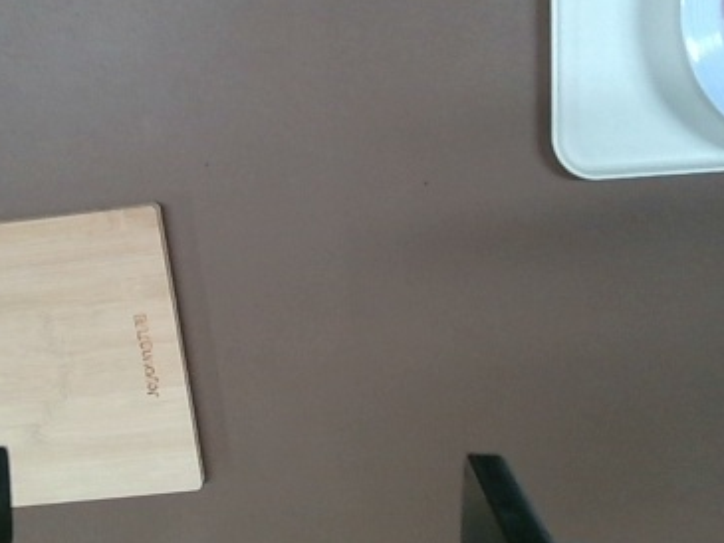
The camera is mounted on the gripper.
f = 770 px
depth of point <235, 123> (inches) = 22.3
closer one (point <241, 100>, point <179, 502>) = point <241, 100>
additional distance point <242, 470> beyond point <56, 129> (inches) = 3.4
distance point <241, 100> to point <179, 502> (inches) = 13.3
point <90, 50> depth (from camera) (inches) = 21.4
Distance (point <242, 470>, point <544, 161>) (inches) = 13.6
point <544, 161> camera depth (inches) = 23.2
